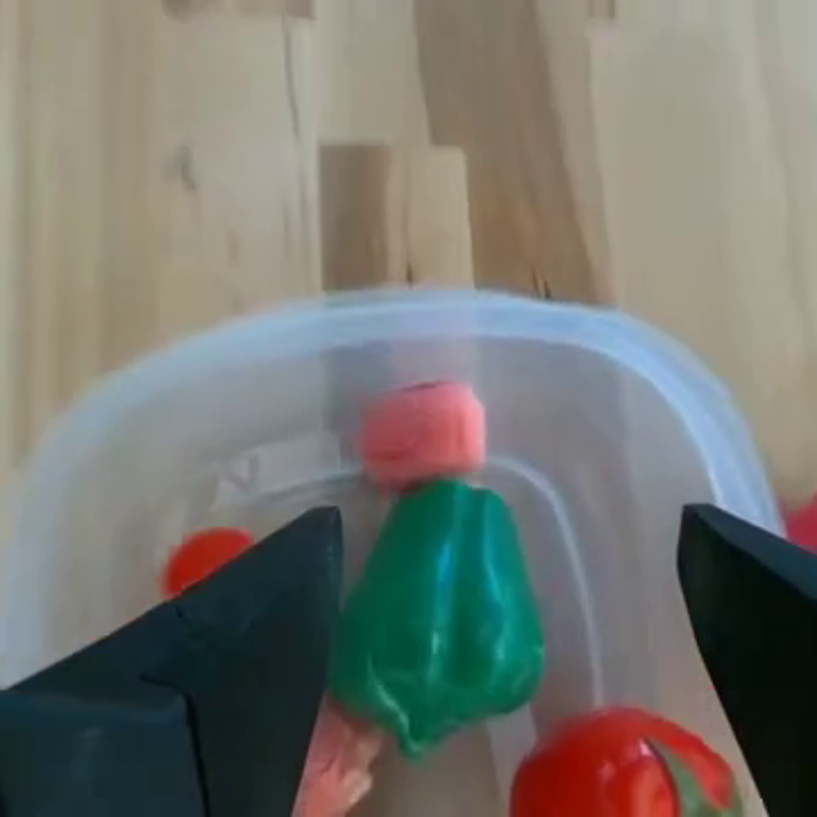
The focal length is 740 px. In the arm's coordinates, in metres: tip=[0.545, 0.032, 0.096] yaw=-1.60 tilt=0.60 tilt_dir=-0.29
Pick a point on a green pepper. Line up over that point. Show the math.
Green pepper: at (436, 600)
Going straight down, the gripper lands at: (454, 549)
Offset right in the picture ≈ -0.005 m
Offset up in the picture ≈ -0.011 m
Picture right, in the arm's axes = (cos(yaw), sin(yaw)) = (cos(-1.60), sin(-1.60)) = (-0.029, -1.000)
Picture up, in the arm's axes = (-sin(yaw), cos(yaw)) = (1.000, -0.029)
Move = offset right * picture right + offset up * picture up = -0.005 * (-0.029, -1.000) + (-0.011) * (1.000, -0.029) = (-0.011, 0.005) m
Target = tip + move = (0.545, 0.032) + (-0.011, 0.005) = (0.534, 0.037) m
Distance to move = sqrt((-0.011)^2 + 0.005^2) = 0.012 m
Already lined up (within 0.02 m)? 0.012 < 0.02, so yes
